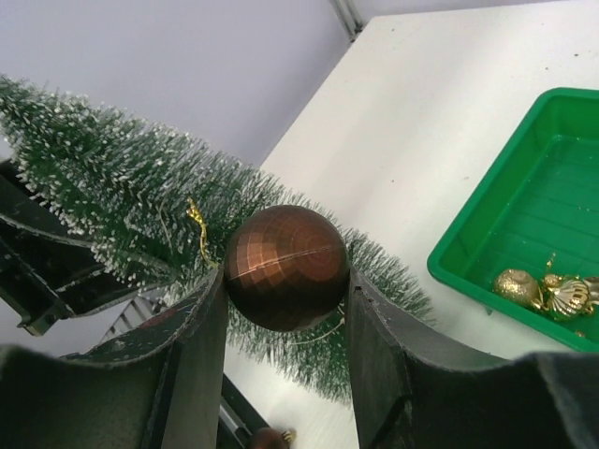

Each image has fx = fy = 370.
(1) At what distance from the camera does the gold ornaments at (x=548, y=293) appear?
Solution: Looks like 34 centimetres.
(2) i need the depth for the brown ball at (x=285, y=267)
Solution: The brown ball at (x=285, y=267) sits about 13 centimetres away.
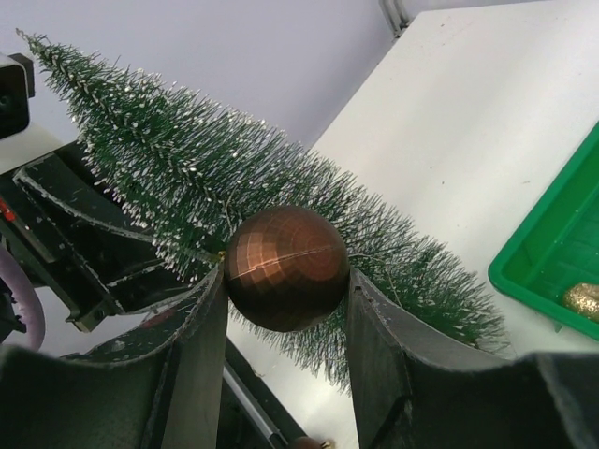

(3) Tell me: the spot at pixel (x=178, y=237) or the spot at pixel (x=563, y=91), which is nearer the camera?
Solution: The spot at pixel (x=178, y=237) is nearer the lens.
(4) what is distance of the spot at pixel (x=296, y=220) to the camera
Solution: About 14 centimetres.
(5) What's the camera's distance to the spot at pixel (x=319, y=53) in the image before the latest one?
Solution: Roughly 79 centimetres from the viewpoint.
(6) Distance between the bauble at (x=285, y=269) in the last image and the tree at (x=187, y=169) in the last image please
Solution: ~7 centimetres
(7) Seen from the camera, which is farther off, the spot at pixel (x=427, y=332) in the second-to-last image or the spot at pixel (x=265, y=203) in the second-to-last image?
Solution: The spot at pixel (x=265, y=203) in the second-to-last image, it's more distant.
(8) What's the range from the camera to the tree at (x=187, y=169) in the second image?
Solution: Its depth is about 16 centimetres.
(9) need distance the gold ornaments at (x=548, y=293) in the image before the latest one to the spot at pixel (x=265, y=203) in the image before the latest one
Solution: Looks like 29 centimetres.
